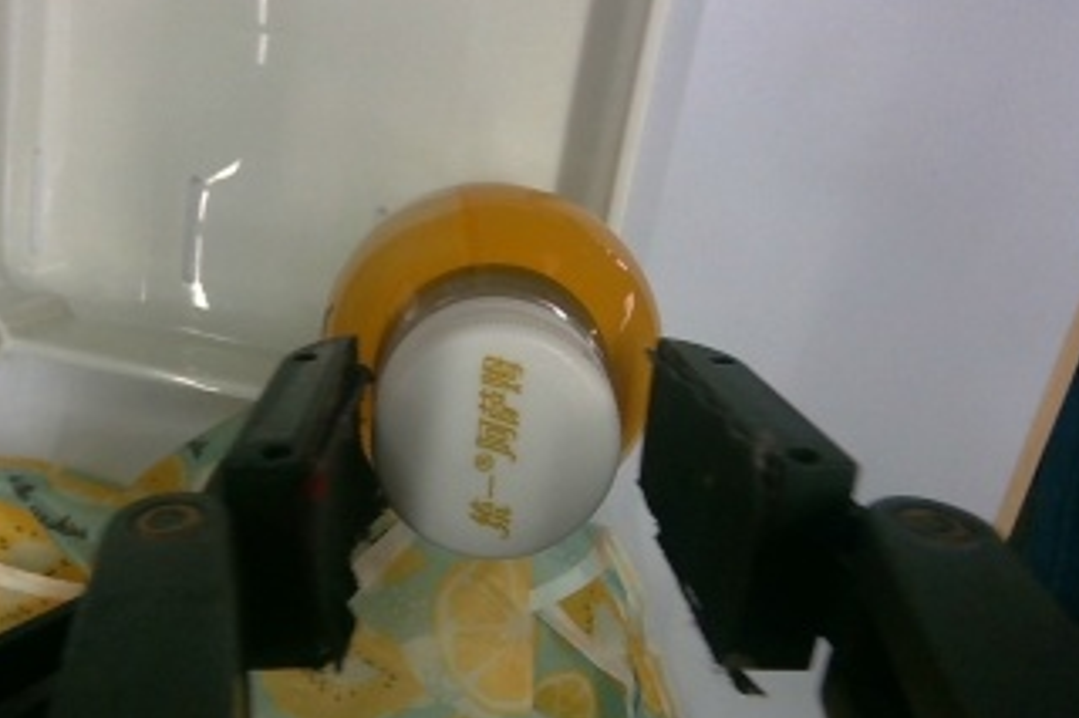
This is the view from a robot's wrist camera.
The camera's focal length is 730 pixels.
Q: To grasp the white cap at (493, 402), what opening width is needed?
[A] 3.2 cm
[B] 6.4 cm
[C] 1.6 cm
A: [A]
Q: Next, the distance between the small bottle at (490, 298) and the white cap at (493, 402). Measure in cm.
A: 1.4 cm
Q: depth from camera for the small bottle at (490, 298)
[A] 9.8 cm
[B] 18.4 cm
A: [A]
